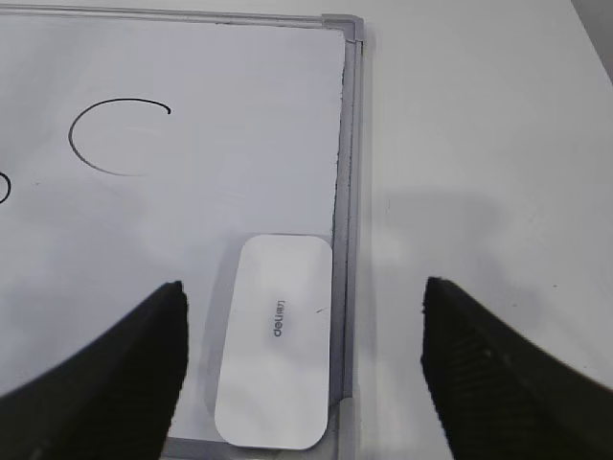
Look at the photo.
Say whether pixel 45,288 sits closer to the lens than the white eraser at 276,339 does. (Y/N) Answer: N
does pixel 144,160 sit closer to the lens than pixel 184,265 does
(Y/N) Answer: N
Distance from pixel 45,288 to the white eraser at 276,339? Answer: 17.6 cm
Pick the nearer of pixel 139,52 and pixel 249,293. Answer: pixel 249,293
